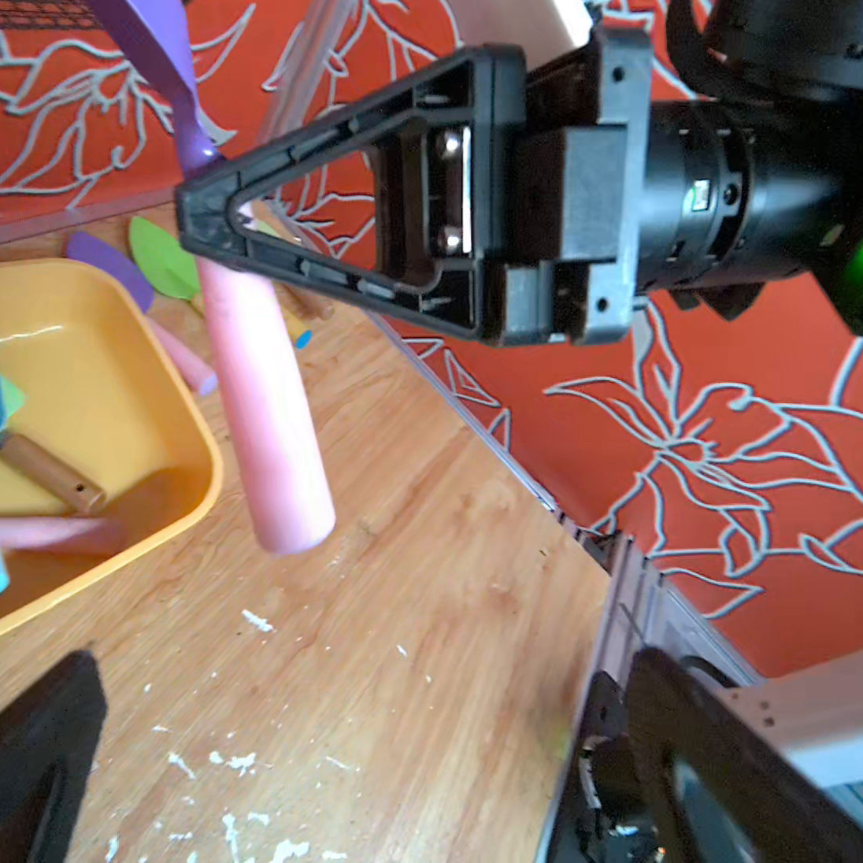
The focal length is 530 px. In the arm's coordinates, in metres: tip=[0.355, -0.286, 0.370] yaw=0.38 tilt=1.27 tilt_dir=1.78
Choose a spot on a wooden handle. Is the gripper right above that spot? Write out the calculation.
Wooden handle: pixel (80, 494)
Going straight down, the gripper lands at: (89, 839)
Gap right in the image ≈ -0.071 m
Gap up in the image ≈ 0.181 m
Image right, in the arm's axes = (cos(yaw), sin(yaw)) = (cos(0.38), sin(0.38)) = (0.929, 0.371)
Image up, in the arm's axes = (-sin(yaw), cos(yaw)) = (-0.371, 0.929)
Move = gap right × image right + gap up × image up = -0.071 × (0.929, 0.371) + 0.181 × (-0.371, 0.929) = (-0.133, 0.142) m
New position = tip + move = (0.355, -0.286) + (-0.133, 0.142) = (0.222, -0.144) m
Distance to move = √((-0.133)² + 0.142²) = 0.195 m
Lined up (within 0.02 m)? 0.195 ≥ 0.02, so no
